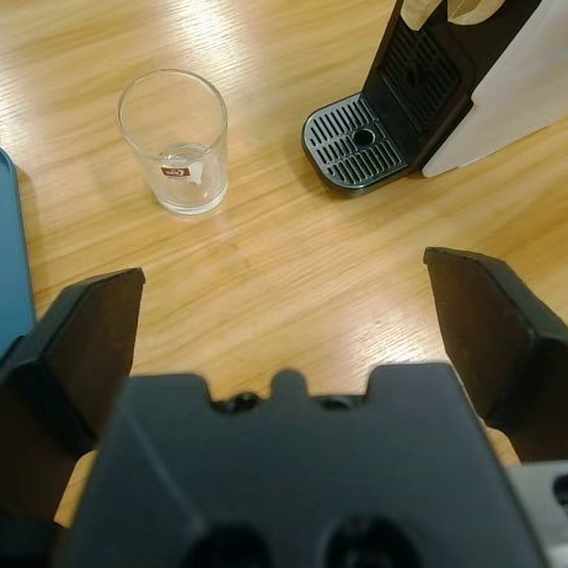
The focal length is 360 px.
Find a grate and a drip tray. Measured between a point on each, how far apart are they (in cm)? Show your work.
Grate: at (416, 70), depth ~ 26.1 cm
Drip tray: at (351, 149), depth ~ 31.8 cm
Difference in the image plane ~ 4.9 cm
Depth difference = 31.8 - 26.1 = 5.7 cm
Total distance = sqrt(difference in the image plane**2 + depth difference**2) = sqrt(4.9**2 + 5.7**2) = 7.5 cm
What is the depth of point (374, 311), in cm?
31.2
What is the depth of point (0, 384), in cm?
6.7
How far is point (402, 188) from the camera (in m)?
0.344
